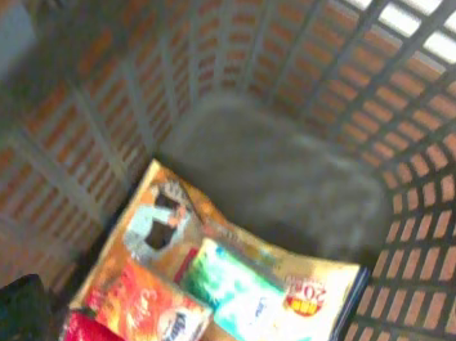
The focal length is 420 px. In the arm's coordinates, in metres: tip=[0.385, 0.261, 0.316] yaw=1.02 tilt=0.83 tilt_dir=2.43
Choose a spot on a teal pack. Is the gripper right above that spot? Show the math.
Teal pack: pixel (224, 279)
Going straight down, the gripper lands at: (198, 299)
Offset right in the picture: about 0.019 m
Offset up in the picture: about 0.014 m
Picture right, in the arm's axes = (cos(yaw), sin(yaw)) = (cos(1.02), sin(1.02)) = (0.523, 0.852)
Picture up, in the arm's axes = (-sin(yaw), cos(yaw)) = (-0.852, 0.523)
Move = offset right * picture right + offset up * picture up = 0.019 * (0.523, 0.852) + 0.014 * (-0.852, 0.523) = (-0.002, 0.024) m
Goal = tip + move = (0.385, 0.261) + (-0.002, 0.024) = (0.383, 0.285) m
Length of the move = sqrt((-0.002)^2 + 0.024^2) = 0.024 m
Lined up (within 0.02 m)? 0.024 >= 0.02, so no
